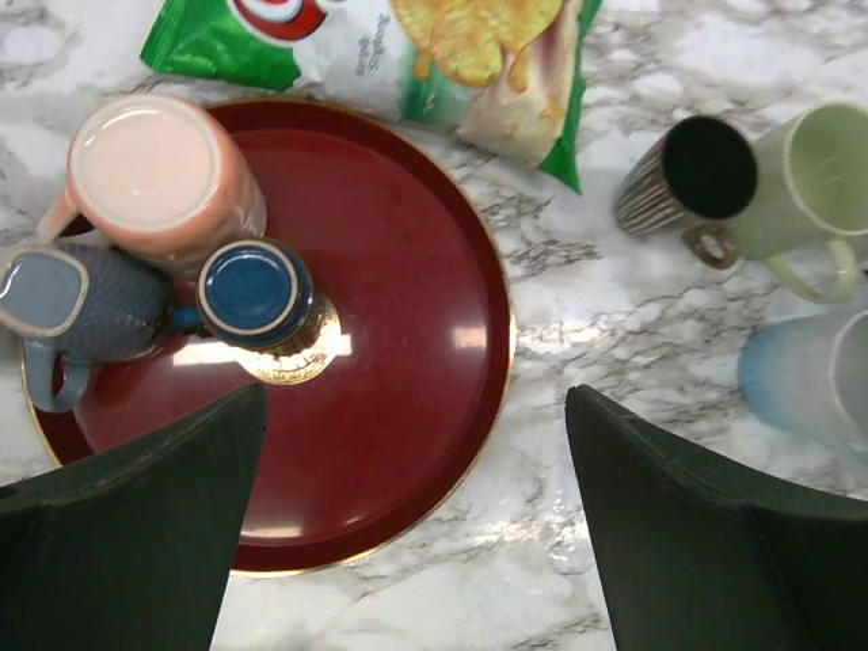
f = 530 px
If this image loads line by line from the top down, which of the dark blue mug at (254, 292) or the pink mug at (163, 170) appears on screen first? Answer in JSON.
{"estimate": "the pink mug"}
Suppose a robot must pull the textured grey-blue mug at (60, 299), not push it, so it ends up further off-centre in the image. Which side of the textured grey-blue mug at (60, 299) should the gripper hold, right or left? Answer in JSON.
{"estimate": "left"}
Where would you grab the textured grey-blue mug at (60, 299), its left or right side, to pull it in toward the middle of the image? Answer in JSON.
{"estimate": "right"}
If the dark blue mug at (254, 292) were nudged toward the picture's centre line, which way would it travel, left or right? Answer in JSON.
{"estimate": "right"}
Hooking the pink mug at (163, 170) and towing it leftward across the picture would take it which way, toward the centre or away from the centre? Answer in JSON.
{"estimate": "away from the centre"}
